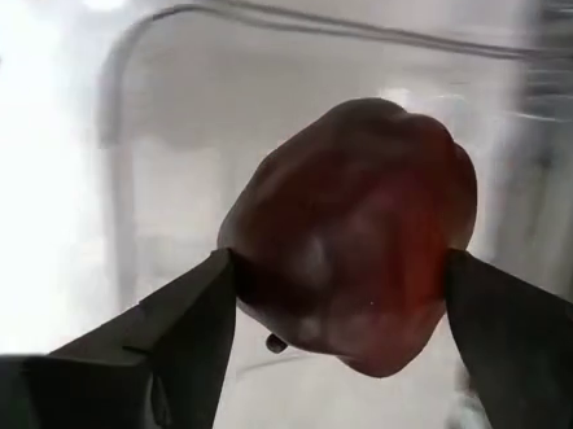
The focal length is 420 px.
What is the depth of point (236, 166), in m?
0.269
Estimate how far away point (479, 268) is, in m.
0.092
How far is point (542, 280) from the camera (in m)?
0.417
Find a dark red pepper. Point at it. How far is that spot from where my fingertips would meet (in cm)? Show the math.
Where the fingertips would meet: pixel (341, 273), depth ≈ 11.0 cm
Dark red pepper: pixel (351, 214), depth ≈ 9.3 cm
Forward = object depth − fingertip depth = 9.3 − 11.0 = -1.7 cm
Right of the fingertips ≈ 0.1 cm
Down from the fingertips ≈ -1.6 cm
Total distance = √(forward² + right² + down²) = √((-1.7)² + 0.1² + (-1.6)²) = 2.3 cm
